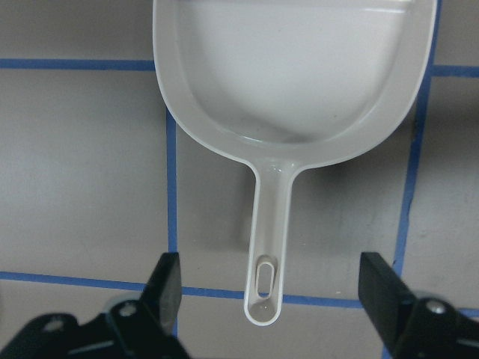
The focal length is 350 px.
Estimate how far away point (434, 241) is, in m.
0.349
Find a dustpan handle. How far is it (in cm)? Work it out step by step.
Pixel: (268, 242)
Edges: (263, 324), (274, 163)
Size in the image = √((274 − 263)² + (324 − 163)²) = 161 px
Actual size ≈ 12.7 cm
Distance = focal length × actual size / size in the image = 350 × 12.7 / 161 = 27.6 cm
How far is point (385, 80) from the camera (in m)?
0.319
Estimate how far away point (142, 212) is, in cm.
37.0
